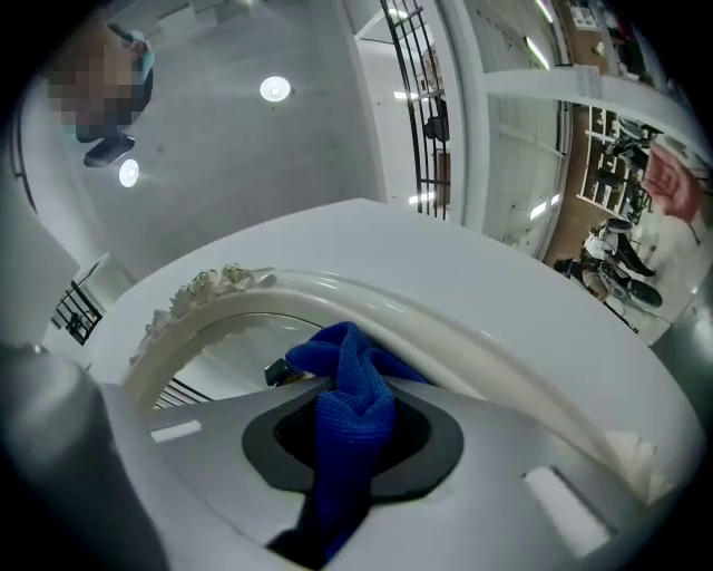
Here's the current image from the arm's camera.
Q1. Report the depth value at the spot at pixel [294, 388]. A rough figure will do.
A1. 8 centimeters

Q2. Guess how far the cloth located at [347, 369] is from the lens. A rough figure will do.
A2. 9 centimeters

Q3. How far is the spot at pixel [295, 284] from where the picture was taken? A rough figure will do.
A3. 17 centimeters

Q4. Let me know how far beyond the spot at pixel [408, 212] the spot at pixel [476, 167] sits along the viewing direction. A rough figure will do.
A4. 112 centimeters

Q5. From the camera's viewpoint, is the spot at pixel [273, 277] closer in than the spot at pixel [481, 197]?
A5. Yes

